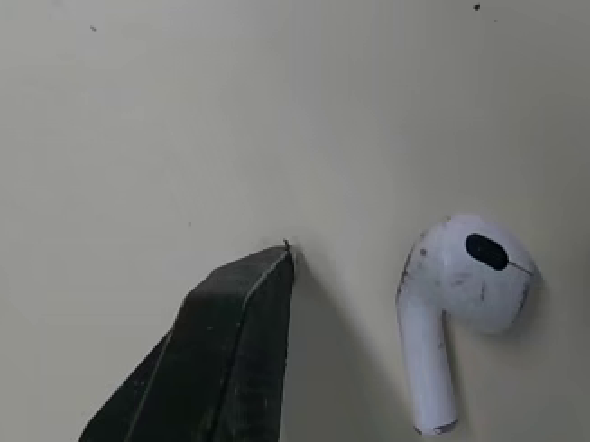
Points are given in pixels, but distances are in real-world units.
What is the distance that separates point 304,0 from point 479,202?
0.041m

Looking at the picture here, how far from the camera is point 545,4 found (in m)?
0.100

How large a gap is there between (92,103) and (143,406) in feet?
0.191

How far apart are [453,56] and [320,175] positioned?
2.7cm

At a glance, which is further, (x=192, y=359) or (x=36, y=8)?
(x=36, y=8)

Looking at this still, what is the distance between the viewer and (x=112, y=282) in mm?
111

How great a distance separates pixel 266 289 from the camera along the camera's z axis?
3.52 inches

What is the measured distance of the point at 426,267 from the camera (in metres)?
0.098

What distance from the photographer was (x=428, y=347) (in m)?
0.098

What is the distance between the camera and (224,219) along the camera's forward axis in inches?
4.23

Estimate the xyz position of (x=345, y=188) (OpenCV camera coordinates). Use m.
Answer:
(0.008, -0.005, 0.104)

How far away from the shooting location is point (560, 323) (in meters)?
0.097

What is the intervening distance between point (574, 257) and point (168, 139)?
0.208 feet

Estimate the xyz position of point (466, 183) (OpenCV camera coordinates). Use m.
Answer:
(0.025, -0.006, 0.100)

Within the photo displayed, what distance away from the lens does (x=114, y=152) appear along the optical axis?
0.111 metres

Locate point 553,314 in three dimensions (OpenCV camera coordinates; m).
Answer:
(0.037, 0.014, 0.097)

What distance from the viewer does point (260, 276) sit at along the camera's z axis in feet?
0.299

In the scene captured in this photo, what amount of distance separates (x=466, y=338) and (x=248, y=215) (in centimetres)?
3.7

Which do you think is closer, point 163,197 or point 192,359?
point 192,359

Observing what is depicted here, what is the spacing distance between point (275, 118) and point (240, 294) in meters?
0.033

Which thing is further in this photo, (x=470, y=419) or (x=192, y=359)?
(x=470, y=419)
